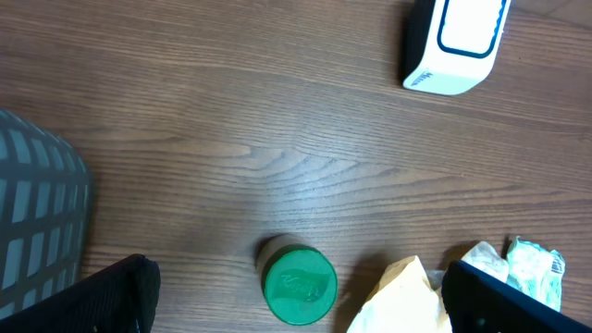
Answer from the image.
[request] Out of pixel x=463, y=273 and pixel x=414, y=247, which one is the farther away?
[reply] Pixel x=414, y=247
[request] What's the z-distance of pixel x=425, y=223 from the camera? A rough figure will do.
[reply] ~38 cm
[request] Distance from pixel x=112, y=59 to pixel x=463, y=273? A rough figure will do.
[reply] ~37 cm
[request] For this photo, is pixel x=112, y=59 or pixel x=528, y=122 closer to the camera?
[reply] Pixel x=112, y=59
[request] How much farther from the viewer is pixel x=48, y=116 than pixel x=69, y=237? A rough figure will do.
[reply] ~6 cm
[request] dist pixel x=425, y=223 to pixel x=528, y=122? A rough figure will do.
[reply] ~22 cm
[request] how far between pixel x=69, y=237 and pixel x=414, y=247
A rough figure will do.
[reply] ~36 cm
